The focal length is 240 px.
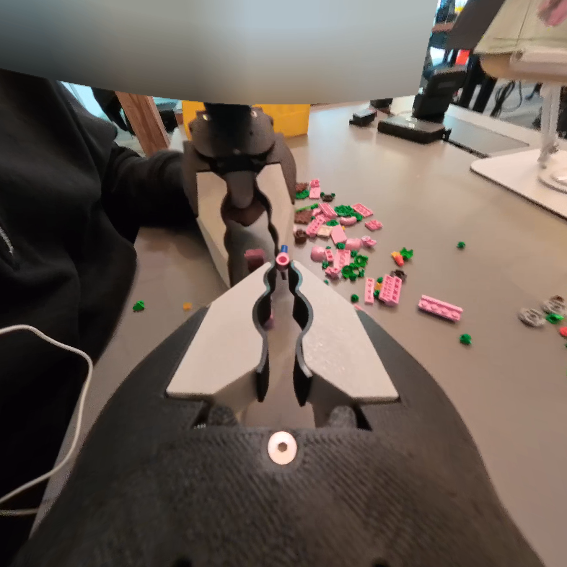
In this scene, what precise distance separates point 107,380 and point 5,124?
0.230 m

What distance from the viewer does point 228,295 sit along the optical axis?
102 mm

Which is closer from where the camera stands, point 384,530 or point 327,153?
point 384,530

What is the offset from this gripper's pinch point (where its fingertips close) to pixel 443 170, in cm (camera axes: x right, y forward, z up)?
(26.8, 24.6, 17.5)

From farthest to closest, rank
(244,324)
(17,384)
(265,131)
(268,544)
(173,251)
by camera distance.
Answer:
(173,251)
(265,131)
(17,384)
(244,324)
(268,544)

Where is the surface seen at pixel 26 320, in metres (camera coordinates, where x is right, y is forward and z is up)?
(-0.177, 0.164, -0.026)

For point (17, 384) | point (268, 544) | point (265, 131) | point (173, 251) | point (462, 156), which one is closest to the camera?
point (268, 544)

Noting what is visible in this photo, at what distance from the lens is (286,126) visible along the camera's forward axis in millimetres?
560

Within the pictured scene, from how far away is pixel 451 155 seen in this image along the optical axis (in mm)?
435

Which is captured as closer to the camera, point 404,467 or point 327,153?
point 404,467

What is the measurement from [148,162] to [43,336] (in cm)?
27.5

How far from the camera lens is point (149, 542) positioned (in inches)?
1.51

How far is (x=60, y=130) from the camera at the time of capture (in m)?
0.247

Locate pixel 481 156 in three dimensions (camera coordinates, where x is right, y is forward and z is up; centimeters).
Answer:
(35.7, 42.8, 22.9)

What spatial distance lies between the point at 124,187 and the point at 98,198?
83mm

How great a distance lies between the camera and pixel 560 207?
296mm

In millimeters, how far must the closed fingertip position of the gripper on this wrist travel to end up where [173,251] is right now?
218

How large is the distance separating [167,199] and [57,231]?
0.149 metres

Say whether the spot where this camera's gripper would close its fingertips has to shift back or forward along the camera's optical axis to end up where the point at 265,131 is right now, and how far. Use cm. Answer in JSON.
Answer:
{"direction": "forward", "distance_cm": 5.9}

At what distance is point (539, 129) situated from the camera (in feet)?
6.888

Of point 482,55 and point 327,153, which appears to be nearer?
point 482,55

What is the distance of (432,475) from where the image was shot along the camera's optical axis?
46mm

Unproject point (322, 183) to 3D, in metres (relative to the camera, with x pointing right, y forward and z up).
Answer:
(0.067, 0.408, 0.172)

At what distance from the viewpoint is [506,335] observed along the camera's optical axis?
0.642ft

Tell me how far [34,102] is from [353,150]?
1.566 ft

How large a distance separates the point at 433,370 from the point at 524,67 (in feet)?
1.214

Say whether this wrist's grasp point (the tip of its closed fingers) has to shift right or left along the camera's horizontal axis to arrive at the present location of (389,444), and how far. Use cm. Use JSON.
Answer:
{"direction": "right", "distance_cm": 2.2}
